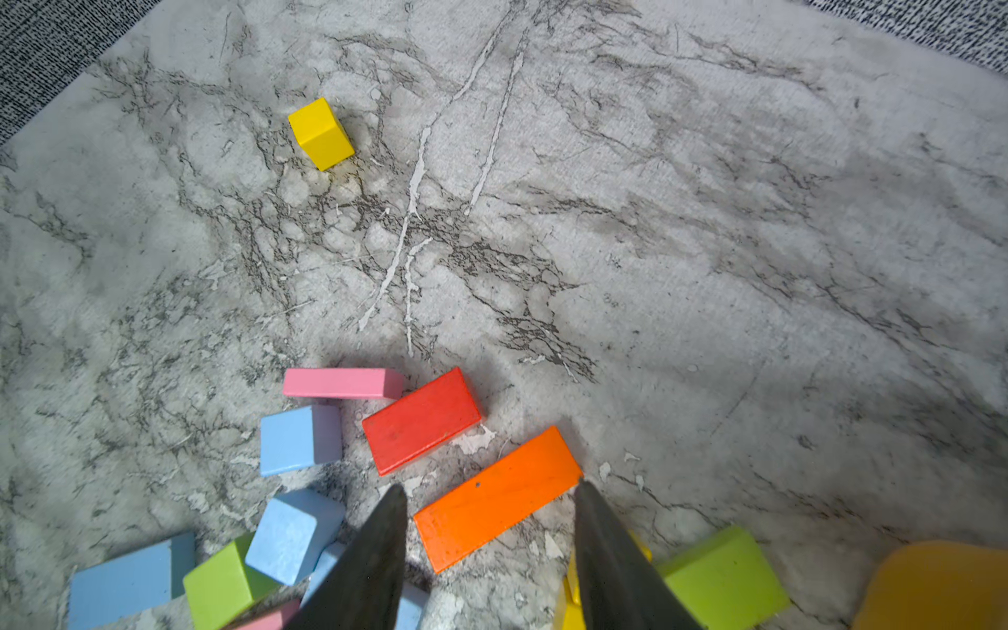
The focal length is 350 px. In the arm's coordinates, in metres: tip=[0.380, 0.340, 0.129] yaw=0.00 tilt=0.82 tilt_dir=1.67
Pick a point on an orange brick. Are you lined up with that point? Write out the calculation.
Orange brick: pixel (496, 499)
Where the gripper would land if lowered straight down: (512, 477)
Offset right in the image ≈ -0.008 m
Offset up in the image ≈ -0.010 m
Image right, in the arm's axes = (cos(yaw), sin(yaw)) = (cos(0.00), sin(0.00)) = (1.000, 0.000)
Image up, in the arm's axes = (-sin(yaw), cos(yaw)) = (0.000, 1.000)
Move = offset right × image right + offset up × image up = -0.008 × (1.000, 0.000) + (-0.010) × (0.000, 1.000) = (-0.008, -0.010) m
Goal = tip + move = (0.380, 0.340) + (-0.008, -0.010) = (0.372, 0.330) m
Distance to move = √((-0.008)² + (-0.010)²) = 0.013 m
Lined up (within 0.02 m)? 0.013 < 0.02, so yes
